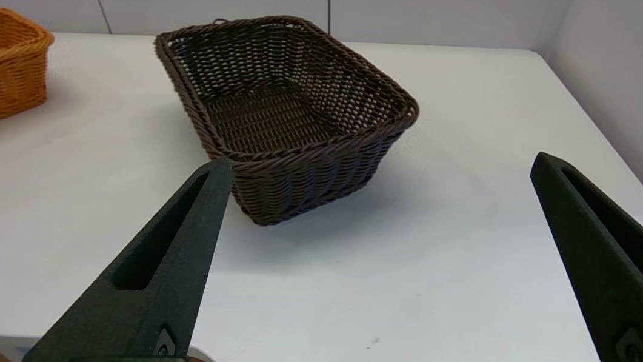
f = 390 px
1. What distance is the surface at (265, 335) from the camera at? In centimetres, please.
28.5
2. How far into the scene is the surface at (372, 338), counting from the camera? In centimetres, please.
28.0
3. is the surface at (133, 5) more distant from the lens than the surface at (385, 310)
(yes/no)
yes
4. Next, the distance between the surface at (372, 338) and the surface at (443, 335). In centimetres, please.
5.2
5. For this image, determine the depth of the surface at (349, 207). In centimetres, please.
39.0
6. Depth estimate for the surface at (382, 335), please. In centimetres, please.
28.2
